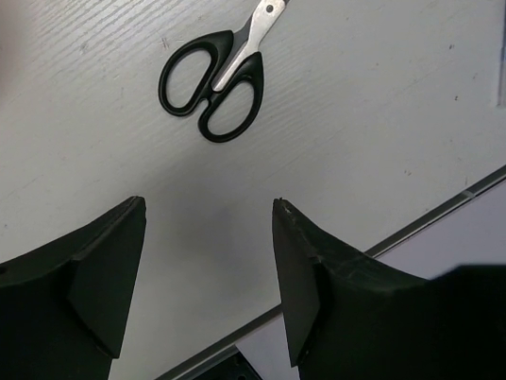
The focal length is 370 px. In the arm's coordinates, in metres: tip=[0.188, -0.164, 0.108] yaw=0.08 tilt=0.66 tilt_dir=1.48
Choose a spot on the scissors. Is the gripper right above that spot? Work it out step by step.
Scissors: at (237, 60)
Spot straight below the gripper: (193, 155)
Gap right in the picture ~ 0.027 m
Gap up in the picture ~ 0.060 m
Picture right, in the arm's axes = (cos(yaw), sin(yaw)) = (cos(0.08), sin(0.08)) = (0.997, 0.080)
Picture up, in the arm's axes = (-sin(yaw), cos(yaw)) = (-0.080, 0.997)
Move = gap right * picture right + gap up * picture up = 0.027 * (0.997, 0.080) + 0.060 * (-0.080, 0.997) = (0.022, 0.062) m
Target = tip + move = (0.188, -0.164) + (0.022, 0.062) = (0.210, -0.102) m
Length of the move = sqrt(0.022**2 + 0.062**2) = 0.066 m
Lined up (within 0.02 m)? 0.066 >= 0.02, so no
